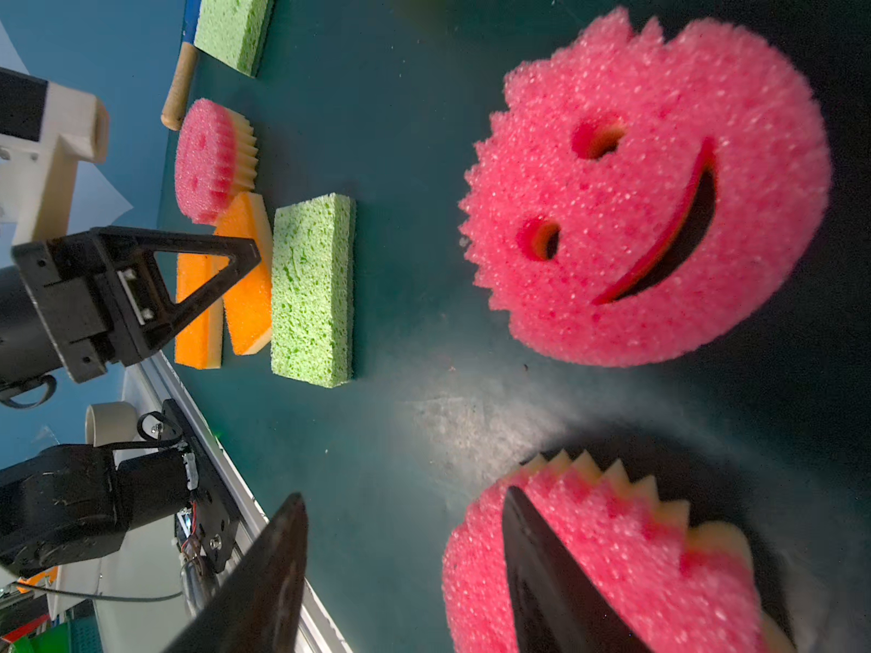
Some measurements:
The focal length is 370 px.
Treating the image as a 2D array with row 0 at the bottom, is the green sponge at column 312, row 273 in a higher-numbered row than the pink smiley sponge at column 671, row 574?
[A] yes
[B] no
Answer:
[A]
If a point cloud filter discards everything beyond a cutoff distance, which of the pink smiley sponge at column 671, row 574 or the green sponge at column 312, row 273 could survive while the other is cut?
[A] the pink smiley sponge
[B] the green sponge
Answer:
[A]
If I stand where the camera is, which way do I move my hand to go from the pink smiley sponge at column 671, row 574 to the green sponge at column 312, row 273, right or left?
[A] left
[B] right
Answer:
[A]
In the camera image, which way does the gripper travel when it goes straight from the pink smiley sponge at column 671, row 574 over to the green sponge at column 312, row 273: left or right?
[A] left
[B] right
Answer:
[A]
